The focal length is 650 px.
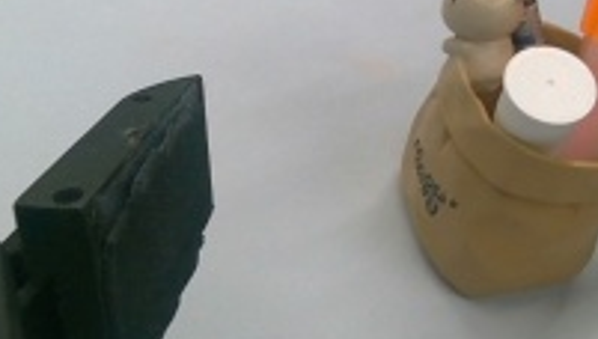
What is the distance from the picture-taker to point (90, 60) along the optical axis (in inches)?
12.39

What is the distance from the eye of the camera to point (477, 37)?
207mm

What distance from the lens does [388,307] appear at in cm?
23.6

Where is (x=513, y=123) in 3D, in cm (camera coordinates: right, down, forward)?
(6.3, -1.3, 18.3)

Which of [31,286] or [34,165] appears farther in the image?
[34,165]

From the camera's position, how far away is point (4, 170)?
0.26 metres

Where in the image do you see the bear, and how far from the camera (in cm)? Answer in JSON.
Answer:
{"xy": [489, 16], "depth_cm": 20.1}

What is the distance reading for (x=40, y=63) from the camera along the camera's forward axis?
0.31m

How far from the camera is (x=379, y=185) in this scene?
0.28 meters

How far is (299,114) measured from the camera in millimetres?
302

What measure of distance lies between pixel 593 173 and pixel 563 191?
0.01 metres

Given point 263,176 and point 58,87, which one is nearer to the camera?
point 263,176

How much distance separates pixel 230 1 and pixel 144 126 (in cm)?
29.2

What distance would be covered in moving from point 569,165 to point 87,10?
0.26m

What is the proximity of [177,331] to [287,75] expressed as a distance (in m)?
0.14

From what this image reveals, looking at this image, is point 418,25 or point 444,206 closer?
point 444,206

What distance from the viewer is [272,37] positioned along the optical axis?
341 millimetres

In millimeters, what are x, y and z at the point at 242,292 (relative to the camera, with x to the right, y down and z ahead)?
(-19, 43, 235)
